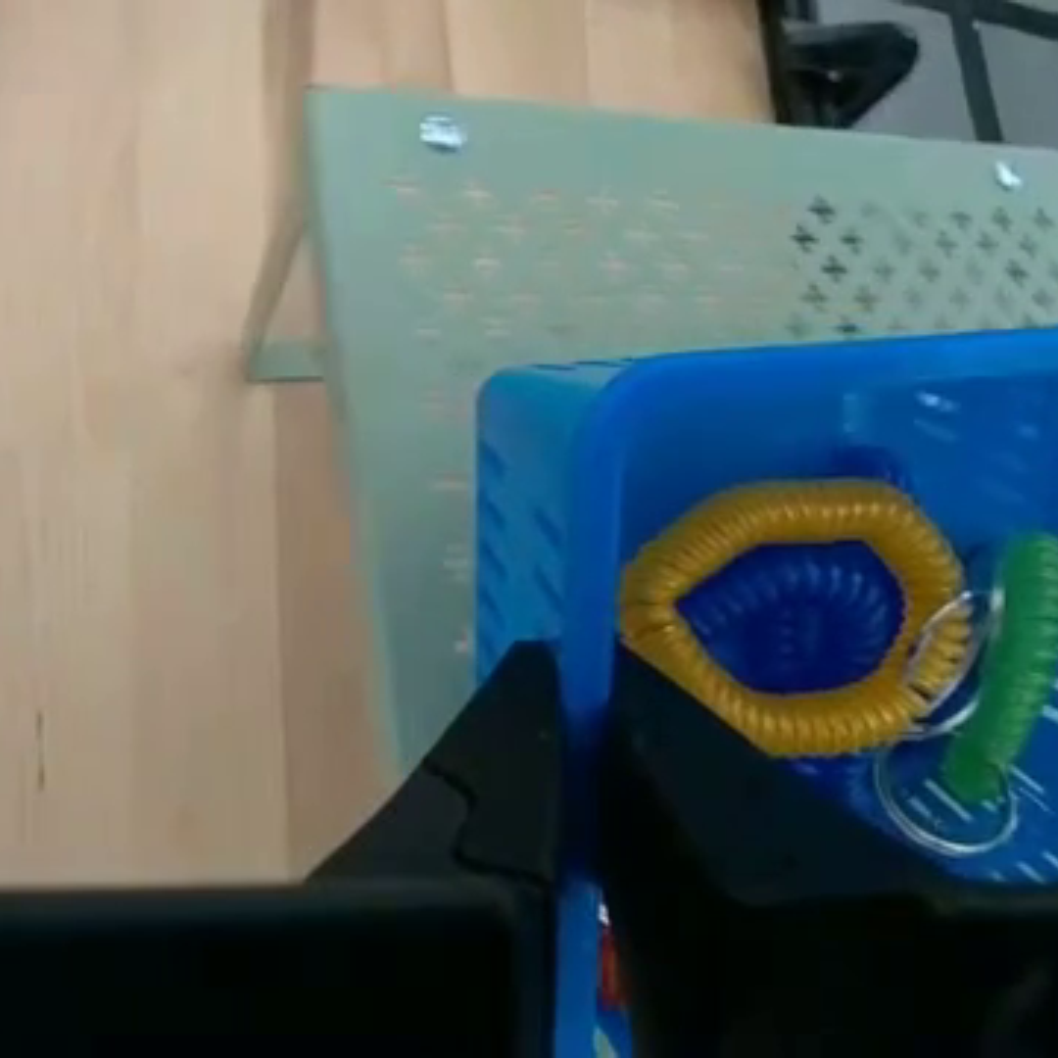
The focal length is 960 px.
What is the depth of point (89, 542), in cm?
30.8
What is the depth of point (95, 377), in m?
0.320
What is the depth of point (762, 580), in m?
0.149
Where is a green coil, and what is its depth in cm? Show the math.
Position in the image: (1035, 568)
Endpoints: (973, 805), (1051, 537)
Span in pixels = sqrt((1051 - 973)^2 + (805 - 537)^2) = 279 px
Real span: about 5.2 cm
Distance = focal length * real span / span in pixels = 960 * 5.2 / 279 = 17.9 cm
